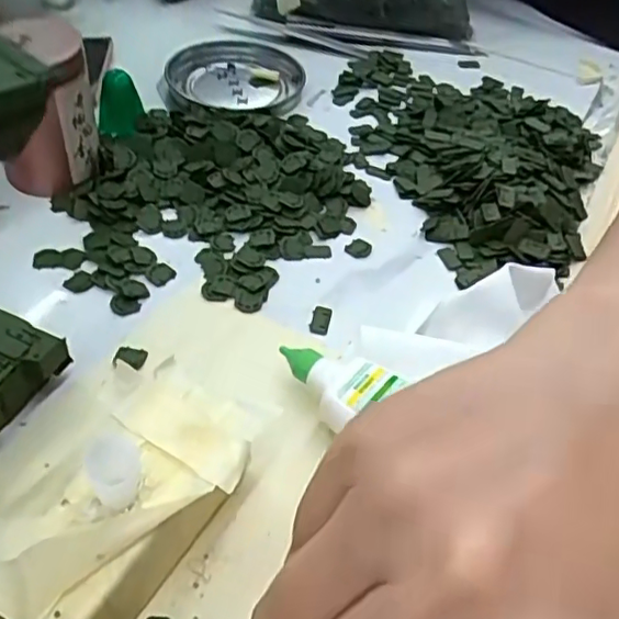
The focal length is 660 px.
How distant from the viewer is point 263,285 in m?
0.275

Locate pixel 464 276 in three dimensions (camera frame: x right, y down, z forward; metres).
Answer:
(0.068, -0.015, 0.291)

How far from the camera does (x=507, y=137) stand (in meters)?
0.354

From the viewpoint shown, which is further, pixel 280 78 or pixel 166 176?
pixel 280 78

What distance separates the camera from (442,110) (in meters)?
0.374

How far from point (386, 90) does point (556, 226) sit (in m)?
0.150

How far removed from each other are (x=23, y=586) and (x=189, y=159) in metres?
0.221

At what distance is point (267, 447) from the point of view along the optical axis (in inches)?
8.99

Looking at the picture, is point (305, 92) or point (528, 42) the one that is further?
point (528, 42)

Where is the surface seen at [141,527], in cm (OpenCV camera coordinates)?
(-4.3, 5.5, 16.8)

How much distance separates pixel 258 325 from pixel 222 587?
104 millimetres

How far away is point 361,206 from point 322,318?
0.077 m

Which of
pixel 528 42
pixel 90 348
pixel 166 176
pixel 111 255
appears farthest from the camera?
pixel 528 42

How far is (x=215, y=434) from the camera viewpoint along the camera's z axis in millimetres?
190

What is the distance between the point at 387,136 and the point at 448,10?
13.6cm

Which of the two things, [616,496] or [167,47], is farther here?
[167,47]

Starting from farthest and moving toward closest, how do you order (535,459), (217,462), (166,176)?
1. (166,176)
2. (217,462)
3. (535,459)

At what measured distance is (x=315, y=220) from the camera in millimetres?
307

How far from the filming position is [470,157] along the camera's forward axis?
33.1 centimetres

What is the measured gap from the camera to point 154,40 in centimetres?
47.6

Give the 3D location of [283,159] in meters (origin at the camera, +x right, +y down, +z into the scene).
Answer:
(-0.013, -0.074, 0.327)

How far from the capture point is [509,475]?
12.4 cm

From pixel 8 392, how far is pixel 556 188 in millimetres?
258
